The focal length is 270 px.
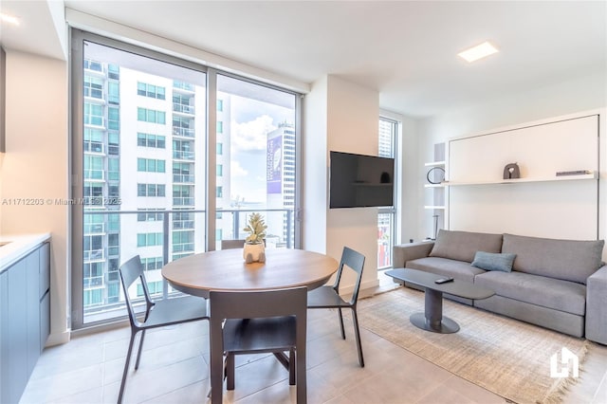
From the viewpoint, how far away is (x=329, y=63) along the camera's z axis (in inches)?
122

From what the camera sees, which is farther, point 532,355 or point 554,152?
point 554,152

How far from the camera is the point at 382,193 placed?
3816mm

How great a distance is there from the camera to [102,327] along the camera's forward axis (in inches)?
99.2

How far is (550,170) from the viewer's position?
3328 mm

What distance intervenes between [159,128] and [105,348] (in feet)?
7.18

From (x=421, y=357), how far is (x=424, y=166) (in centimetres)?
374

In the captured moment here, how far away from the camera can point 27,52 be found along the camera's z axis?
2.15m

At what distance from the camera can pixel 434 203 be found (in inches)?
193

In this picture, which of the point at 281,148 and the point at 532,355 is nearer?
the point at 532,355

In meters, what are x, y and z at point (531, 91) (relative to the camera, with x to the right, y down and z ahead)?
(3.15, -1.53, 3.71)

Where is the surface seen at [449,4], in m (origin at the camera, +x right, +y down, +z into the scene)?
(1.14, -1.54, 2.10)

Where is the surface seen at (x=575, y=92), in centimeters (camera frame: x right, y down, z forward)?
(339, -137, 335)

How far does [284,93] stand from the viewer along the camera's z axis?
3.69 m

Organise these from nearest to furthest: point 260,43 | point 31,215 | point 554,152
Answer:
point 31,215 → point 260,43 → point 554,152

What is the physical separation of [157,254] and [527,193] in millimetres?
4804

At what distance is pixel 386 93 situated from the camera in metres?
3.98

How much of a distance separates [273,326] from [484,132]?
3983 millimetres

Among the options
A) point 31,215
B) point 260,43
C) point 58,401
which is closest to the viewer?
point 58,401

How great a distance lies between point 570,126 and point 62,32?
5.12 m

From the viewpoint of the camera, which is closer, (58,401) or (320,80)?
(58,401)

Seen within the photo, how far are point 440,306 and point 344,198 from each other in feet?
5.12

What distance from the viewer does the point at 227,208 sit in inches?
136
